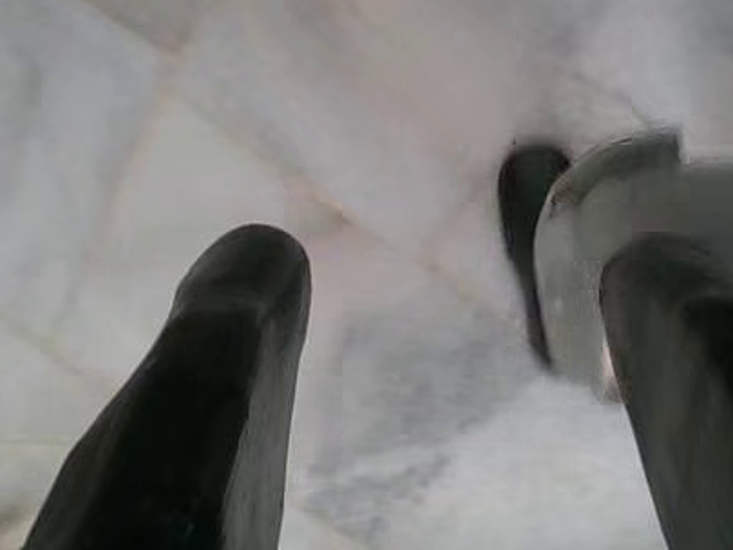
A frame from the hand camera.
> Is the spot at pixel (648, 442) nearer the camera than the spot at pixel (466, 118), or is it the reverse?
It looks like the spot at pixel (648, 442) is nearer.
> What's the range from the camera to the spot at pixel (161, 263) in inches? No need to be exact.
Approximately 25 inches.
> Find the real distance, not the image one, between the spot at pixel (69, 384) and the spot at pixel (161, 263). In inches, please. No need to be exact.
6 inches or so.
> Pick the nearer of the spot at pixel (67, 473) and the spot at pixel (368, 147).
The spot at pixel (67, 473) is in front.
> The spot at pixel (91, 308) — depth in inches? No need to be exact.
Around 25 inches.
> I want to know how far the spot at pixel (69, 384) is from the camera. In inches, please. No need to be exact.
Approximately 26 inches.
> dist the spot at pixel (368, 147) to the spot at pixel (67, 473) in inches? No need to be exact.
Best guess: 21 inches.
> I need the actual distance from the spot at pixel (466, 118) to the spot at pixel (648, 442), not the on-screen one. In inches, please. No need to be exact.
My estimate is 20 inches.
